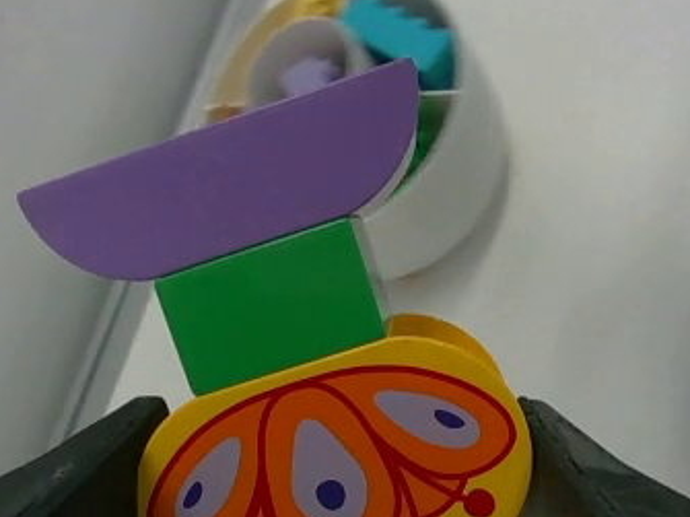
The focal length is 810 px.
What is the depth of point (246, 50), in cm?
43.3
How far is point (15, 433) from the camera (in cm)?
56.5
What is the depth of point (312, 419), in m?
0.120
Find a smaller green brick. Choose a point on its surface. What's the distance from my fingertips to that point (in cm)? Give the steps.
Where the fingertips would meet: pixel (334, 420), depth ≈ 14.9 cm
Smaller green brick: pixel (266, 309), depth ≈ 11.9 cm
Forward = object depth - fingertip depth = 11.9 - 14.9 = -3.0 cm
Right of the fingertips ≈ -0.9 cm
Down from the fingertips ≈ -2.0 cm
Straight-line distance = √(forward² + right² + down²) = √((-3.0)² + (-0.9)² + (-2.0)²) = 3.7 cm
